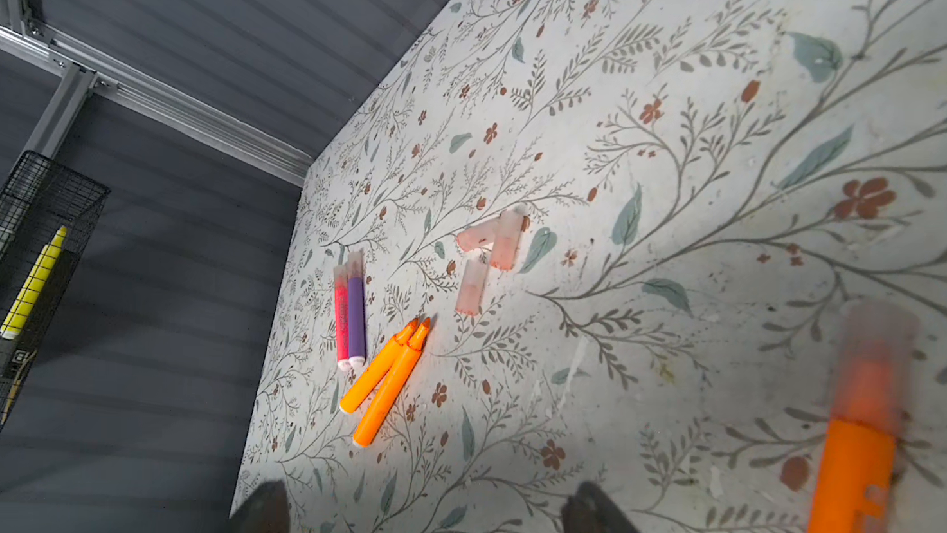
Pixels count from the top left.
Which way should the gripper move sideways to get away from the purple pen at column 354, row 315, left or right?
Answer:
right
Right or left — which way should the gripper go to line up with the orange pen at column 848, row 485?
Answer:
right
does moving the orange pen at column 848, row 485 to the purple pen at column 354, row 315 mean bringing it closer to the camera or farther from the camera?
Answer:
farther
